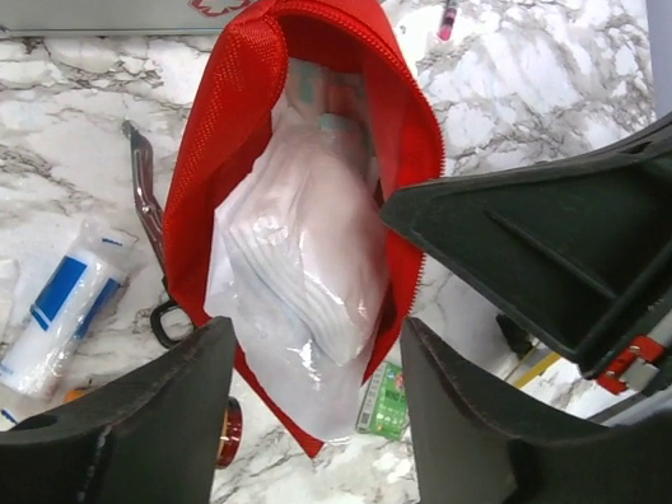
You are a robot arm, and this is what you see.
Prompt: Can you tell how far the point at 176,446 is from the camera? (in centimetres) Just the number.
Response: 9.7

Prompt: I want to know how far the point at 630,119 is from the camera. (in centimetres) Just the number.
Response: 65.7

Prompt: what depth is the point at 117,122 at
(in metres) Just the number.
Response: 0.314

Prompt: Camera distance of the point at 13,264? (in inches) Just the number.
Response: 11.0

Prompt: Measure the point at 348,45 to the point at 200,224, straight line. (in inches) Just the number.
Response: 3.2

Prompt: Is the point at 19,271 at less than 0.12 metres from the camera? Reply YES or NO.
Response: NO

